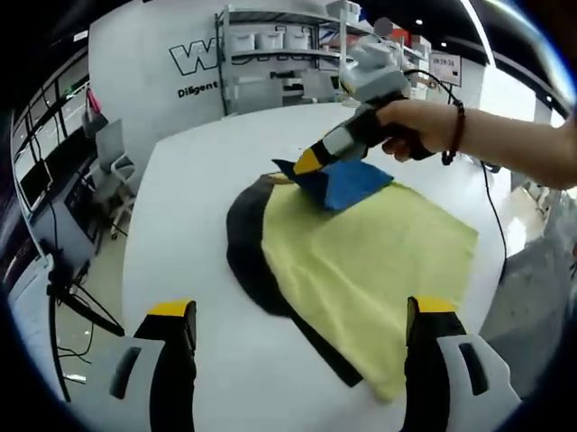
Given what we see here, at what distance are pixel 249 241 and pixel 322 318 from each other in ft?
0.46

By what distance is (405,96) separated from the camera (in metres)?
0.15

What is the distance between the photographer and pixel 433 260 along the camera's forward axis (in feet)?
0.78

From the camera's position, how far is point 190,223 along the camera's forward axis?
31.5 cm

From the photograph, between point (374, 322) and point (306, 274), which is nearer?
point (374, 322)

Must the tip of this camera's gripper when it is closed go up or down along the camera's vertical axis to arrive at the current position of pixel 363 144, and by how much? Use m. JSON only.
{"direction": "up", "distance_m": 0.128}

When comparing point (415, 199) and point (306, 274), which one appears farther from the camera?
point (415, 199)

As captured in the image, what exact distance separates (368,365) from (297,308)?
0.357 feet

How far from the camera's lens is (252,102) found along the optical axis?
1.65m

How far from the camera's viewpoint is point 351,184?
0.37 meters

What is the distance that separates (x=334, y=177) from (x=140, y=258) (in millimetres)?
417

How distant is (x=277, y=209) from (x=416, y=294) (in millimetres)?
262

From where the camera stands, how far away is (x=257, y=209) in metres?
0.32

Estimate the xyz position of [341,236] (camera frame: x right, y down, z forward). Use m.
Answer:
(0.074, 0.031, 0.285)

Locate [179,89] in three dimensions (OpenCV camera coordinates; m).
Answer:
(-1.395, -1.567, 1.668)

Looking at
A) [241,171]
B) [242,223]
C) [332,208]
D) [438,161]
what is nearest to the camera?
[242,223]

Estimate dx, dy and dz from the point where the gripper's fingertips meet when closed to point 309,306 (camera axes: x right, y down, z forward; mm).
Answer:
(22, 53, 77)

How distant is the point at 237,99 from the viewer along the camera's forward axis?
1617 mm

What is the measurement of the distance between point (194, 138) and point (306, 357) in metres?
0.82

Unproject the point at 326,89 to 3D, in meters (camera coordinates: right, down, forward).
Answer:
(0.435, -1.617, 2.028)

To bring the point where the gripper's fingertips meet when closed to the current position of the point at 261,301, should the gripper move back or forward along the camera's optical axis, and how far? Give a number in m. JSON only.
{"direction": "forward", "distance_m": 0.089}

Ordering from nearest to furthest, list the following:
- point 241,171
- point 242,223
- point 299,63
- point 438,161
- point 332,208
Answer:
point 242,223 → point 332,208 → point 241,171 → point 438,161 → point 299,63

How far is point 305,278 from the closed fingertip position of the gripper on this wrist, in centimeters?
10.8

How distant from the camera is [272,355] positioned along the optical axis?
16.6 centimetres

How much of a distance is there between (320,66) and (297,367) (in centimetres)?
336.7

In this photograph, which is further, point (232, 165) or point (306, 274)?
point (232, 165)

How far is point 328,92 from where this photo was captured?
2.04 metres
